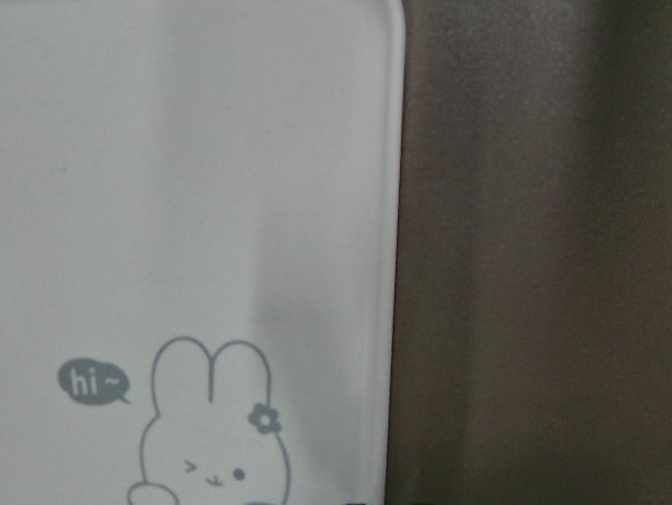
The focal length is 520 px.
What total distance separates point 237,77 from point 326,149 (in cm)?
3.7

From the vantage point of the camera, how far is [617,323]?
13.7 cm

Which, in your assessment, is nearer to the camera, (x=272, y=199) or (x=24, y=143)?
(x=272, y=199)

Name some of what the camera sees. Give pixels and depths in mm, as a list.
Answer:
- rabbit drawing [211,444]: 170 mm
- dark speech bubble [93,381]: 179 mm

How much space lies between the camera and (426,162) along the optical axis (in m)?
0.15

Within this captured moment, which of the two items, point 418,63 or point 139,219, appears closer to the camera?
point 418,63

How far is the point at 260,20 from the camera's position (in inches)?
6.29

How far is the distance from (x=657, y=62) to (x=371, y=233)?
0.286 ft

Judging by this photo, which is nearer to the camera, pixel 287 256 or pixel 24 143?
pixel 287 256

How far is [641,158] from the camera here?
134mm

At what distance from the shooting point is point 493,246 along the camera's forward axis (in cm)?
14.4

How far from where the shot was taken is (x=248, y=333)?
0.17 metres

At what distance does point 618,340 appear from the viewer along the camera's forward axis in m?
0.14

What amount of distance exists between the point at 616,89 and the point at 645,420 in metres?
0.09

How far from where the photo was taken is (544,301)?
14.1 cm

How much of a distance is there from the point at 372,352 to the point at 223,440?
0.191 feet

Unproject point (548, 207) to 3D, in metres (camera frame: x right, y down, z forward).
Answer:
(0.058, -0.012, 0.140)

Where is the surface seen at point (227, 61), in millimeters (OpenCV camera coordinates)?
(-34, -59, 162)
